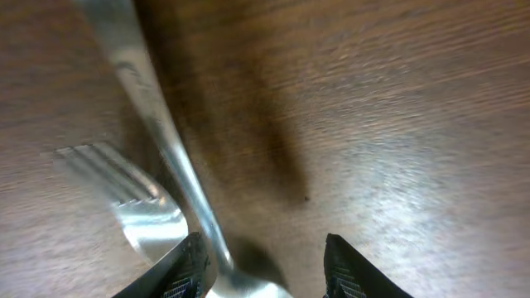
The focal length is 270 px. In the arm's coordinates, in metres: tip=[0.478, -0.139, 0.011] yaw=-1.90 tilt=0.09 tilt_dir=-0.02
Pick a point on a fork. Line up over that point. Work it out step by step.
Fork: at (137, 210)
Going straight down, the gripper lands at: (263, 218)
Gap right in the image ≈ -0.052 m
Gap up in the image ≈ 0.003 m
Image right, in the arm's axes = (cos(yaw), sin(yaw)) = (cos(-1.90), sin(-1.90)) = (-0.323, -0.946)
Image up, in the arm's axes = (-sin(yaw), cos(yaw)) = (0.946, -0.323)
Move = gap right × image right + gap up × image up = -0.052 × (-0.323, -0.946) + 0.003 × (0.946, -0.323) = (0.020, 0.048) m
New position = tip + move = (0.478, -0.139) + (0.020, 0.048) = (0.498, -0.091) m
Distance to move = √(0.020² + 0.048²) = 0.052 m
Already lined up (within 0.02 m)? 0.052 ≥ 0.02, so no
